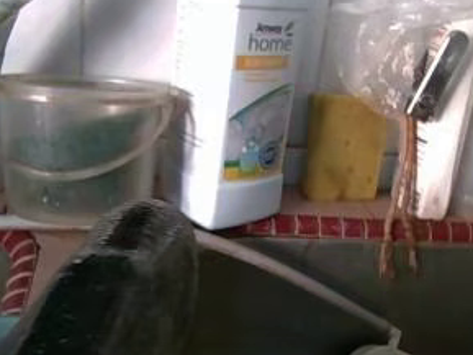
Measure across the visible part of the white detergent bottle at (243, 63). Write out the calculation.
True size ≈ 8.6 cm
Opposite edges: (176, 60), (296, 67)
Apparent size = √((296 - 176)² + (67 - 60)²) = 120 px
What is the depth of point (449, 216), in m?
0.590
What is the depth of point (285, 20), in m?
0.460
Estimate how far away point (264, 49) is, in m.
0.455
